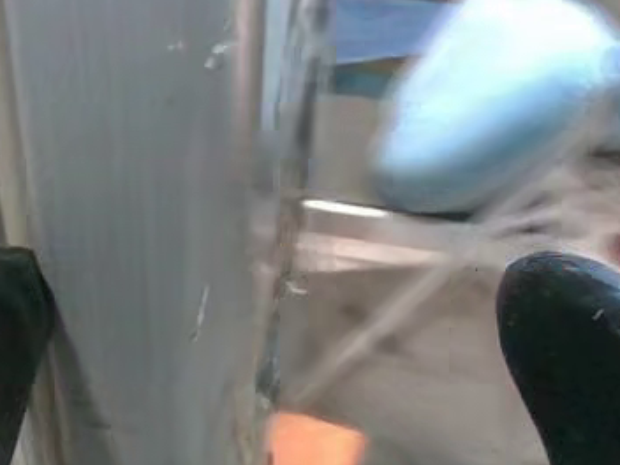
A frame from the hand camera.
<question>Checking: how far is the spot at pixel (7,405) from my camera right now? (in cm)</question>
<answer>Approximately 8.2 centimetres.</answer>
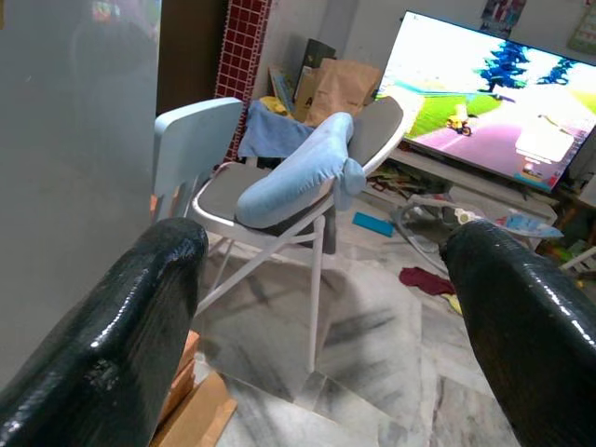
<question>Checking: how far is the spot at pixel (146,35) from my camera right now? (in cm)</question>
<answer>Approximately 49.2 centimetres.</answer>
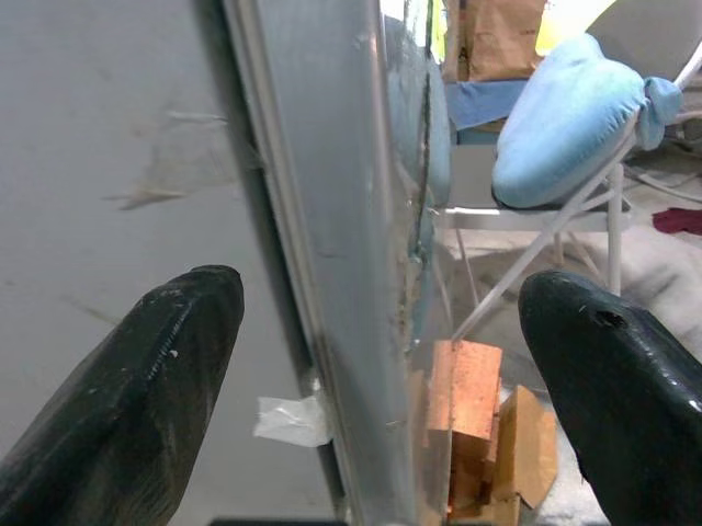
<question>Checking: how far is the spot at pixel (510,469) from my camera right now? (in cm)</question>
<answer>Approximately 77.9 centimetres.</answer>
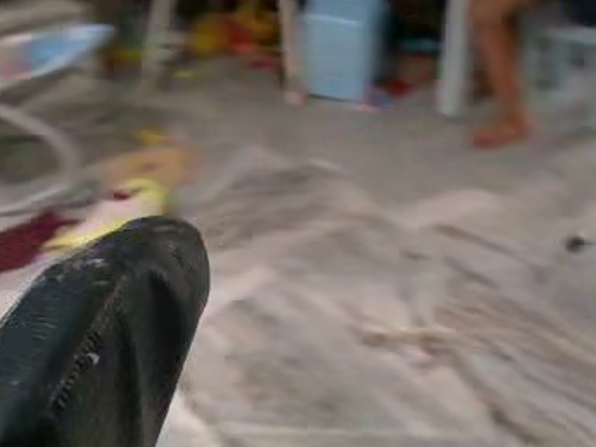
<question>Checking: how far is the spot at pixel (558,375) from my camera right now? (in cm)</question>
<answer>Approximately 114.0 centimetres.</answer>
